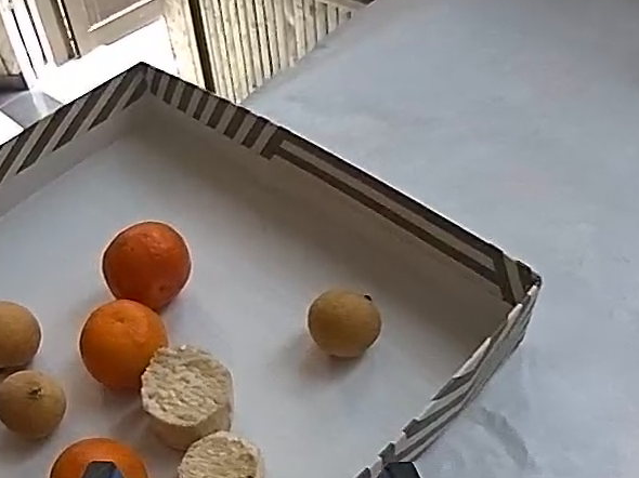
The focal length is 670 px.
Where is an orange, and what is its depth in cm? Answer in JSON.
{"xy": [146, 264], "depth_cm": 24.2}
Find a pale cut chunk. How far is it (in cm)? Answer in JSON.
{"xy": [219, 469], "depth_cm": 20.0}
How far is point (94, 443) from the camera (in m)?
0.198
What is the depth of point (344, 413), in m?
0.224
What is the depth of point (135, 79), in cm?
32.1
